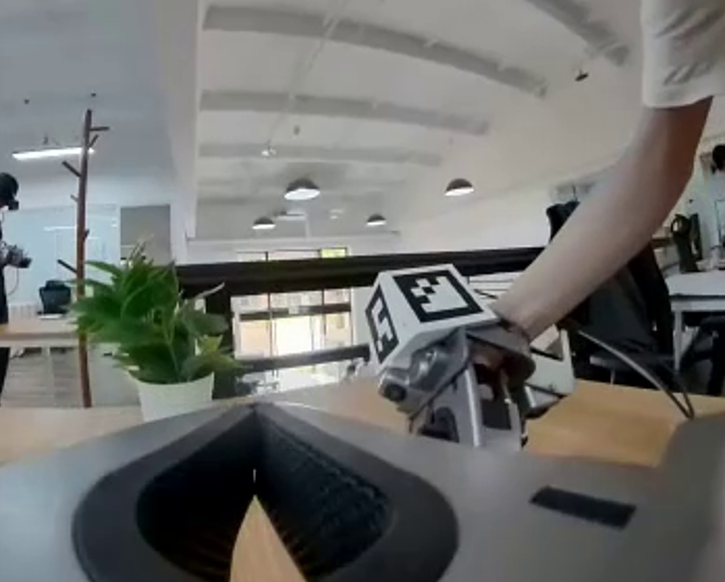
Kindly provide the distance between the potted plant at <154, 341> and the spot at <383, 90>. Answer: 5.35 metres
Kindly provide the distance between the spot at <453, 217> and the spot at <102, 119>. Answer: 7.24 metres
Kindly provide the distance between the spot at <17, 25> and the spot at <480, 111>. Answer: 7.18 metres
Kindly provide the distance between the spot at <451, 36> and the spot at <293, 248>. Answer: 5.83 metres
